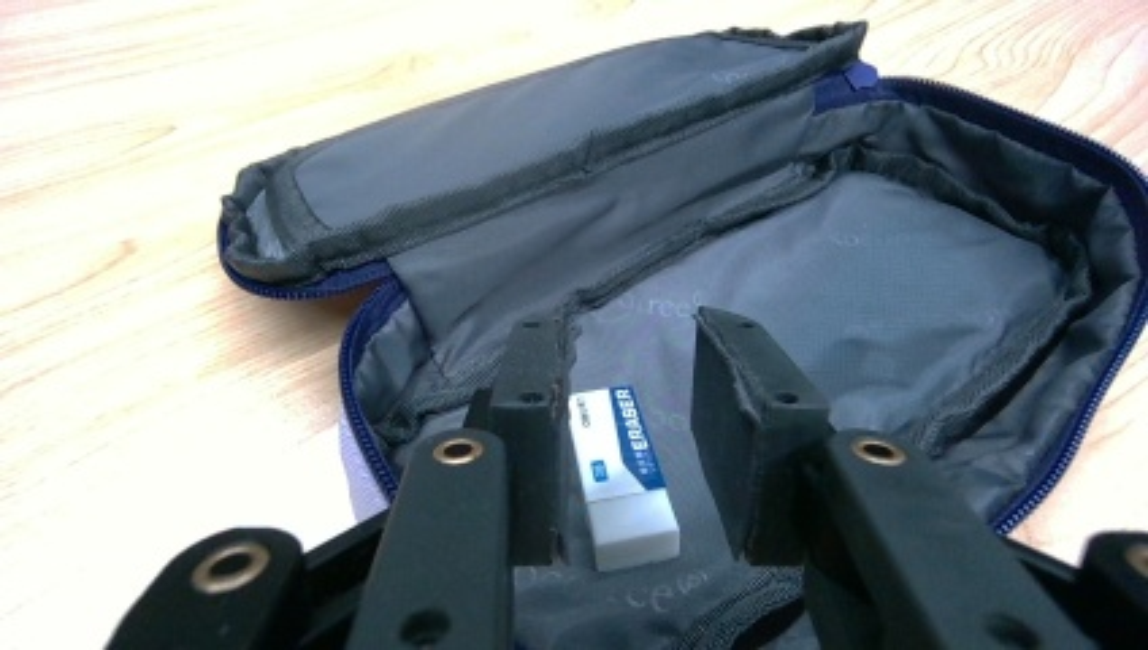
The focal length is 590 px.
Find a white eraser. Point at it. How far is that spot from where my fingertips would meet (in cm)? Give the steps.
Where the fingertips would meet: at (624, 364), depth ≈ 11.4 cm
White eraser: at (632, 518), depth ≈ 12.4 cm
Ahead = object depth - fingertip depth = 12.4 - 11.4 = 1.0 cm
Right of the fingertips ≈ 0.3 cm
Down from the fingertips ≈ 3.3 cm
Distance = √(ahead² + right² + down²) = √(1.0² + 0.3² + 3.3²) = 3.5 cm
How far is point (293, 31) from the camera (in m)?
0.28
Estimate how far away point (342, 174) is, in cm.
18.0
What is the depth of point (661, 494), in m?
0.13
